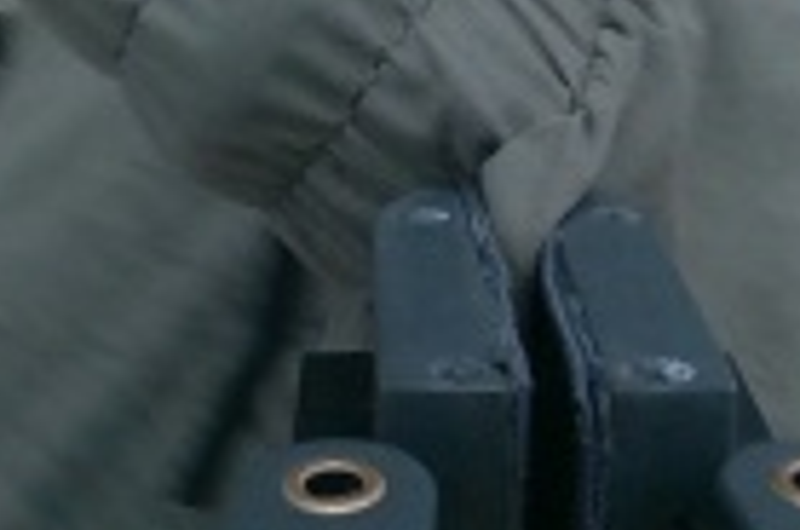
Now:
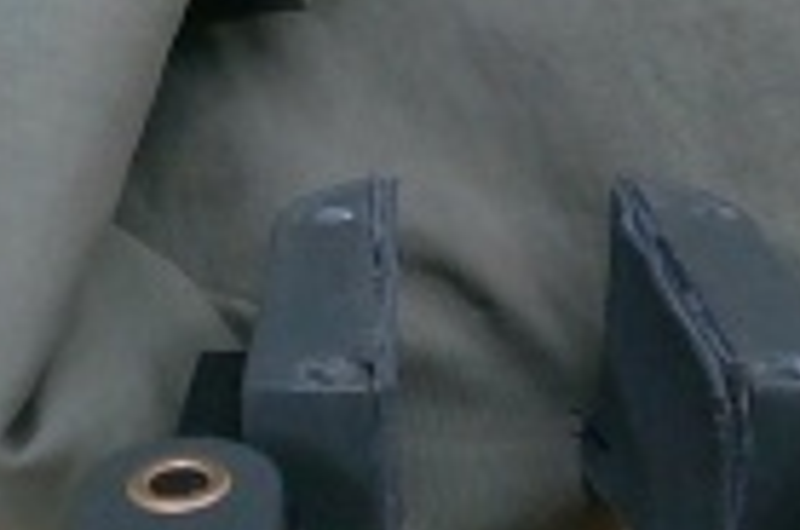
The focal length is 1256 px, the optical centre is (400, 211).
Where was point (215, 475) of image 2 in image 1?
on the gripper
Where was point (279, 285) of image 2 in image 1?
on the gripper
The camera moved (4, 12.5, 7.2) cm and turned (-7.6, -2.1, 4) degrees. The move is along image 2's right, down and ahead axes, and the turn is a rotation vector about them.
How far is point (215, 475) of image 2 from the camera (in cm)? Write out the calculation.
In image 1: it moves with the camera, so can't triangulate
Depth ≈ 6.8 cm
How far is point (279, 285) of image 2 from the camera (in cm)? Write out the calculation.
In image 1: it moves with the camera, so can't triangulate
Depth ≈ 8.2 cm
